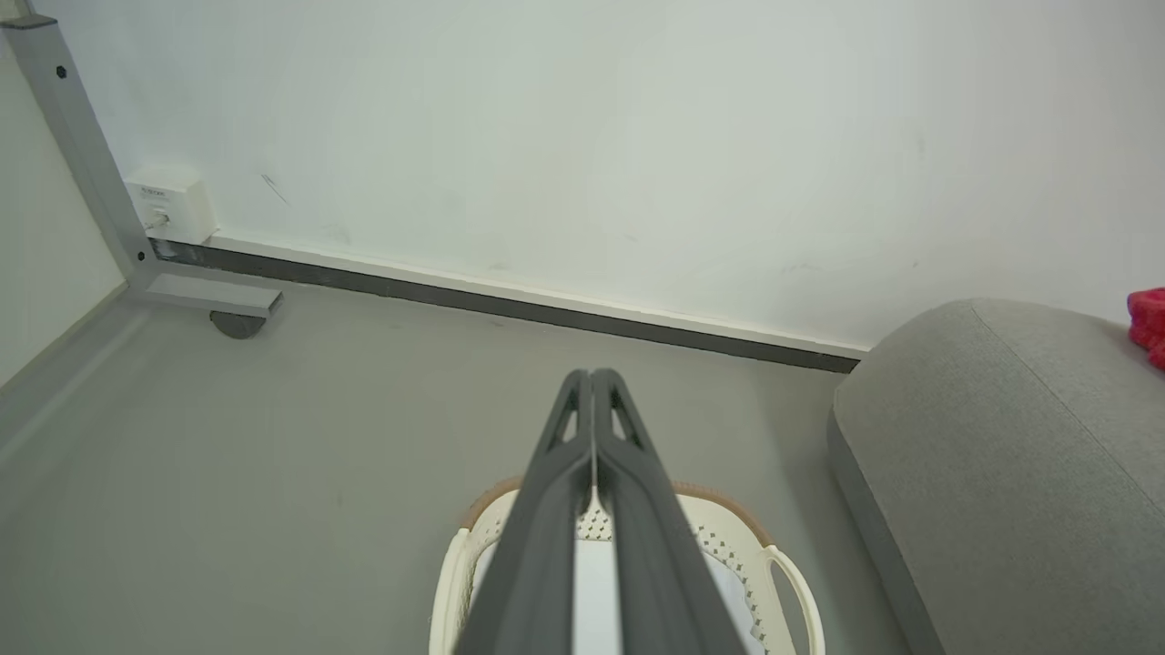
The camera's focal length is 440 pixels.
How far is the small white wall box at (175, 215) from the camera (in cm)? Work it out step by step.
Physical size: about 10.8 cm
Edges: (159, 168), (184, 242)
Apparent size = sqrt((184 - 159)^2 + (242 - 168)^2) = 78 px
Depth = focal length * physical size / apparent size = 440 * 10.8 / 78 = 60.9 cm
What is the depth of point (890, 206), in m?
0.667
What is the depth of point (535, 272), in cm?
74.5
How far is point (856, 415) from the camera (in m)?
0.595
